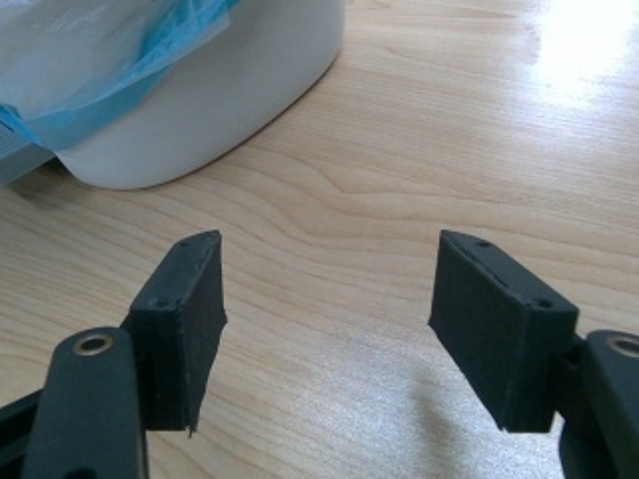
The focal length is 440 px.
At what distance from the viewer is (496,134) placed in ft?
0.619

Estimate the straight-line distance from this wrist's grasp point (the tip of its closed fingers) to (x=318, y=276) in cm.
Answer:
4.0

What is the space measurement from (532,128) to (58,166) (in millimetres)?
217

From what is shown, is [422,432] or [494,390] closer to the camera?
[494,390]

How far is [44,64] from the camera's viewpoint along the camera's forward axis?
12.6cm

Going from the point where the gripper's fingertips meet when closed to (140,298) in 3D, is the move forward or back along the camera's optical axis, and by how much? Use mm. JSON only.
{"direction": "back", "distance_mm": 43}

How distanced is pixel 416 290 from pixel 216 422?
0.075m

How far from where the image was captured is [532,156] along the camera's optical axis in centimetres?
17.9

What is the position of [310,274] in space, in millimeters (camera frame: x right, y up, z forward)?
(-3, -12, 153)

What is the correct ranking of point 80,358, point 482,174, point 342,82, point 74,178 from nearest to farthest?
1. point 80,358
2. point 482,174
3. point 74,178
4. point 342,82

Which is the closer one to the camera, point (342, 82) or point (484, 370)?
point (484, 370)

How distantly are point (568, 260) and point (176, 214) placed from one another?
145 millimetres

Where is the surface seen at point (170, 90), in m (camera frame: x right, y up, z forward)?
(-0.054, 0.054, 0.154)

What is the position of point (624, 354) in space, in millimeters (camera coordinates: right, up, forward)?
(43, -16, 65)

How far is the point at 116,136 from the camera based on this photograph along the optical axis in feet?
0.518

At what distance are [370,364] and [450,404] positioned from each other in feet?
0.080

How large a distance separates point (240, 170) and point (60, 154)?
7.2 cm

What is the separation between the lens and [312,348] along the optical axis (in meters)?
0.136

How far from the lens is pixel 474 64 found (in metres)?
0.223

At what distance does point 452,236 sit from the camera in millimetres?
94

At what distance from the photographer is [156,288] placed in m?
0.073

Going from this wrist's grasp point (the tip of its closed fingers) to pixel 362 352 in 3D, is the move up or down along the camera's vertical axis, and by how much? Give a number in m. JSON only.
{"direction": "down", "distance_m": 0.028}

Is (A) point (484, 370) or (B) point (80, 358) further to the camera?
(A) point (484, 370)

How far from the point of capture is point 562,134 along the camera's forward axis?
186mm

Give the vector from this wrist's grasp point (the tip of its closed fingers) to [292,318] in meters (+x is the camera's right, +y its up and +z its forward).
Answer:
(-0.010, -0.020, 0.030)

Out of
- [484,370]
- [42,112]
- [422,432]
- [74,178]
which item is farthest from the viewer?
[74,178]

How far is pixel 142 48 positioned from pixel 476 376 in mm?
130
